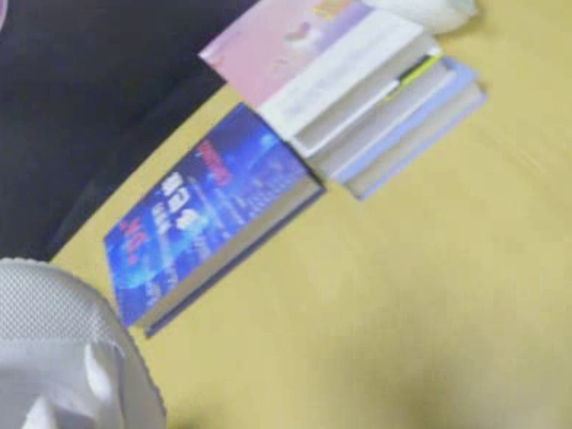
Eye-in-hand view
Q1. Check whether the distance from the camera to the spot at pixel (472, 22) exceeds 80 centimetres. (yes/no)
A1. No

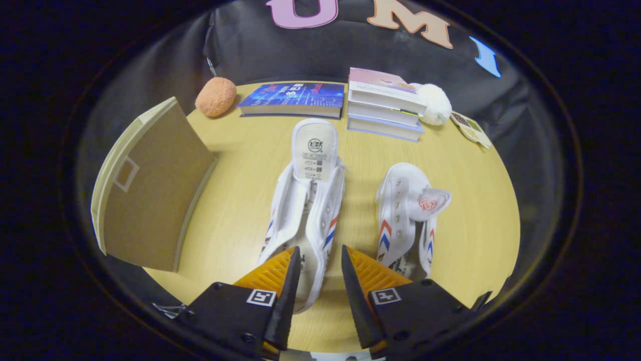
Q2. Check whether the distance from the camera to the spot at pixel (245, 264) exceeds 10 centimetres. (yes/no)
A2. Yes

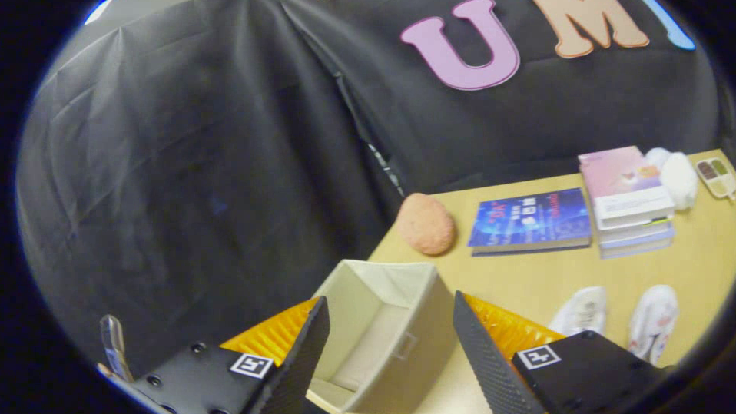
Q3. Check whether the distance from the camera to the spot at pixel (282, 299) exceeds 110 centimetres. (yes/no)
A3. No

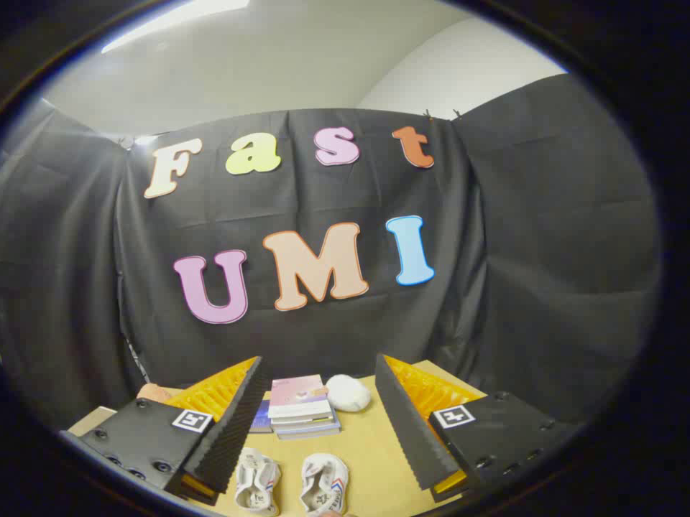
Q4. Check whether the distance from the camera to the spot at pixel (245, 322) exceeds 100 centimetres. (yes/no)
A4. No

